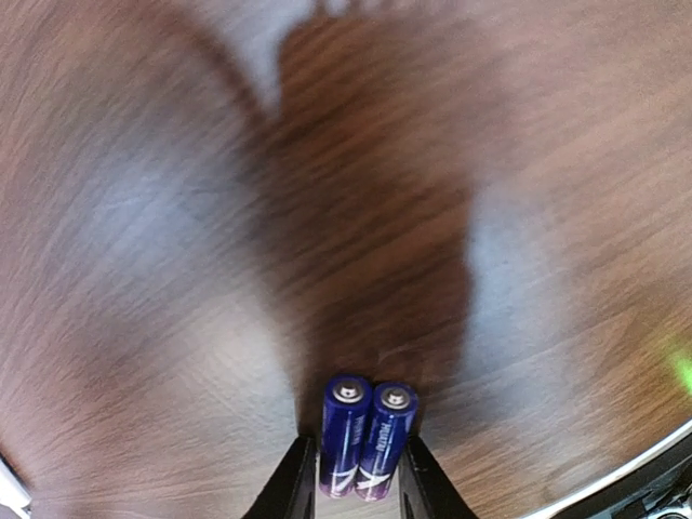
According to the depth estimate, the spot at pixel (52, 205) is 2.5 in from the camera.
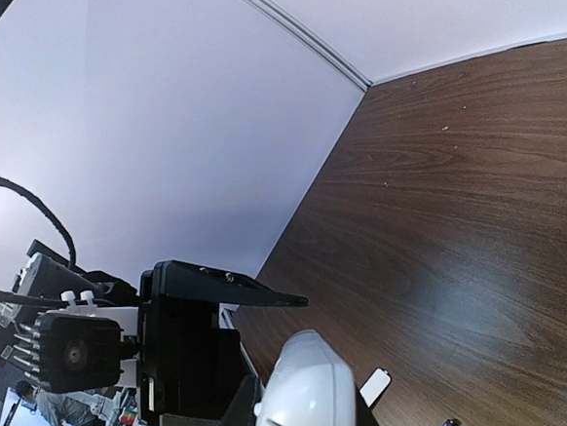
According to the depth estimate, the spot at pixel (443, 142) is 18.5 in from the camera.
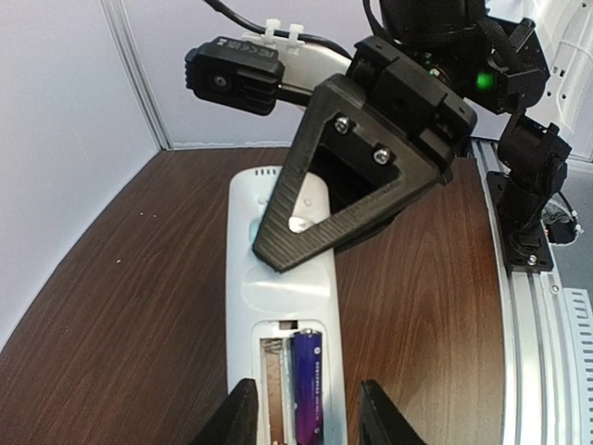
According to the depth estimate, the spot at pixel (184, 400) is 10.8 in from the camera.
